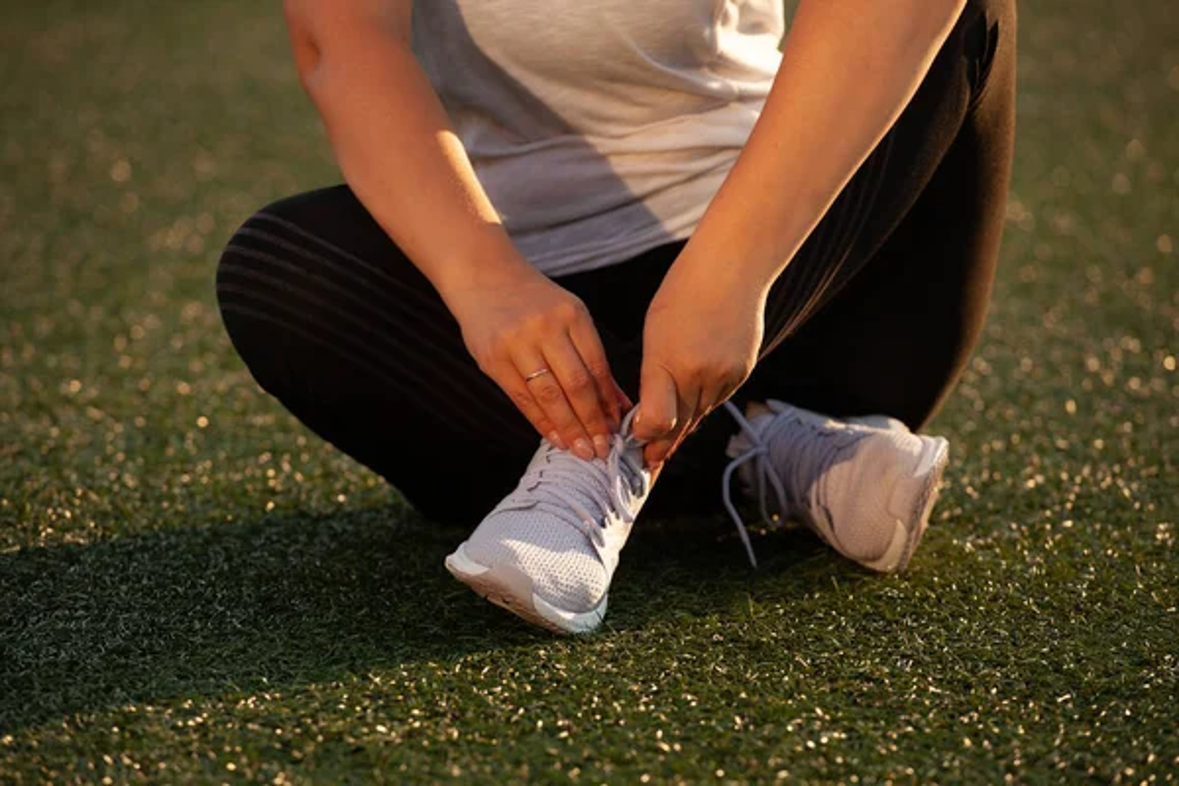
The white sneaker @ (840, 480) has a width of 10 centimeters.
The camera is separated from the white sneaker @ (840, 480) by 189 centimeters.
